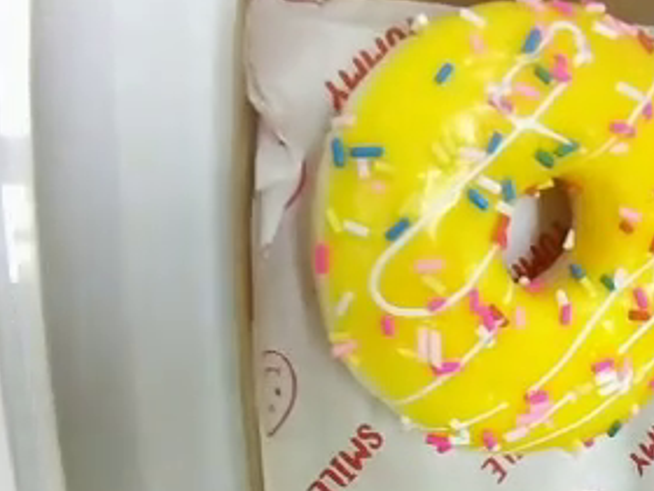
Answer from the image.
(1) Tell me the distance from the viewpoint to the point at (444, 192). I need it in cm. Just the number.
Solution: 14.4
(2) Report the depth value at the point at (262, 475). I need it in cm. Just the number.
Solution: 15.9
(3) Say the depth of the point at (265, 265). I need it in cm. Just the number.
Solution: 16.5
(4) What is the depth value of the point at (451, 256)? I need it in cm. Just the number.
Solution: 14.6
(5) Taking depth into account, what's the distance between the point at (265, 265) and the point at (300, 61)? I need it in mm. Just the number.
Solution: 40
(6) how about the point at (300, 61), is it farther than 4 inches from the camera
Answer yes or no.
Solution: yes
